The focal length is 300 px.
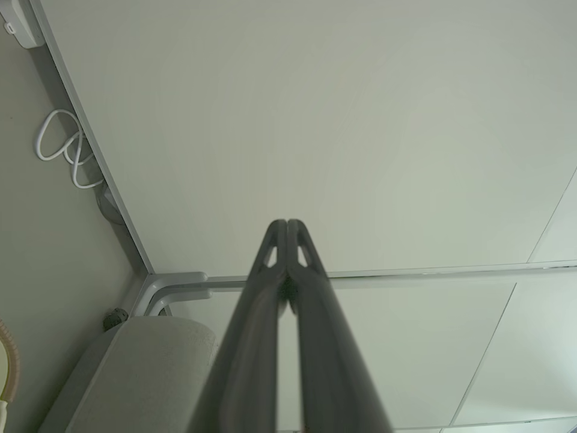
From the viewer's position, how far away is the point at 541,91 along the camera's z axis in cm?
59.4

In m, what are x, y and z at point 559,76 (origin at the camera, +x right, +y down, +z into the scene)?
(0.572, -0.295, 0.575)

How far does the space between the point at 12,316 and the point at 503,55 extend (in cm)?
107.8

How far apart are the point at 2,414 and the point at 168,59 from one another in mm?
614

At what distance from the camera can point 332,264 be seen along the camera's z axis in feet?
2.94

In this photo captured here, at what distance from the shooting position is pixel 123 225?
36.00 inches

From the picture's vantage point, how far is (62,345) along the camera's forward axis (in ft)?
2.15

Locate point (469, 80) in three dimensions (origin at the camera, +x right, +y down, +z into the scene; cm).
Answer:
(38.0, -28.4, 59.0)

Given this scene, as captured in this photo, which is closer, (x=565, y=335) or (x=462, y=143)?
(x=462, y=143)

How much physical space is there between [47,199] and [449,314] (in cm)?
120.1

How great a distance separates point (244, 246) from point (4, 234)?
51.8cm

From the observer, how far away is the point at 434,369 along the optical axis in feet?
3.96

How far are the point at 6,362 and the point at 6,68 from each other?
0.53 meters

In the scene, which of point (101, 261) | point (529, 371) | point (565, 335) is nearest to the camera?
point (101, 261)

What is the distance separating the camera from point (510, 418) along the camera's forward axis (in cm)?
147.9

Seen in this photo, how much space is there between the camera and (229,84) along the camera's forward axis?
0.60m

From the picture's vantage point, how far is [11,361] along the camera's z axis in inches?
15.01

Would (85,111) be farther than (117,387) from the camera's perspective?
Yes

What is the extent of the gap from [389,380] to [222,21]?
1413 millimetres

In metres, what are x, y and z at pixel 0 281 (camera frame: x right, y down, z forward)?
(-0.517, 0.118, 0.520)

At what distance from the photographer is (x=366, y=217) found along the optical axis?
0.80m

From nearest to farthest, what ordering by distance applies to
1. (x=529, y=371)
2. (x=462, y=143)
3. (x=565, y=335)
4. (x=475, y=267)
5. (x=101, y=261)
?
(x=462, y=143), (x=101, y=261), (x=475, y=267), (x=565, y=335), (x=529, y=371)

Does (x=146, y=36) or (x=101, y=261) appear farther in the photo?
(x=101, y=261)
